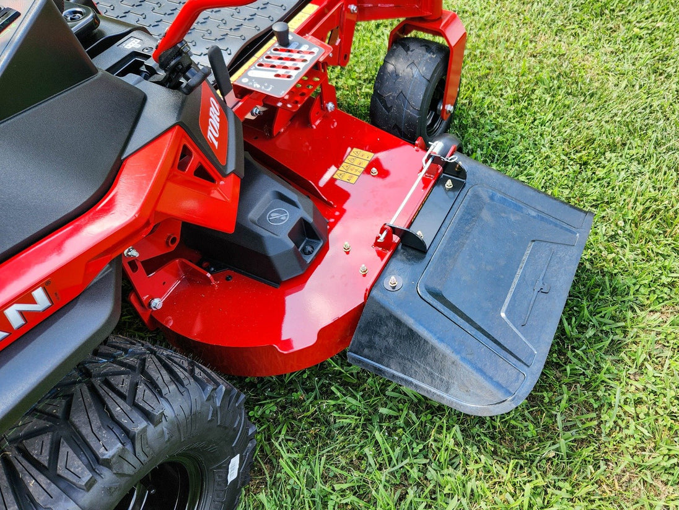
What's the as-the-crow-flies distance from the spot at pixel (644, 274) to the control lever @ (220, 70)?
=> 124 cm.
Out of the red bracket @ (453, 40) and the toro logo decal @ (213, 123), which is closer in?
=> The toro logo decal.
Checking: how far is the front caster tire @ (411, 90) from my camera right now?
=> 236 cm.
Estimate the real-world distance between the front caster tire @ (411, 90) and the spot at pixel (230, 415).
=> 103 cm.
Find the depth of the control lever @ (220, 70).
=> 176 cm.
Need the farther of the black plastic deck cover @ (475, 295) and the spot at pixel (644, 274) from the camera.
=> The spot at pixel (644, 274).
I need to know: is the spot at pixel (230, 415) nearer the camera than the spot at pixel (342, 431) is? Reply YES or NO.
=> YES.
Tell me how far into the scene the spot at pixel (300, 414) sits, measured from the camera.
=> 211 cm.
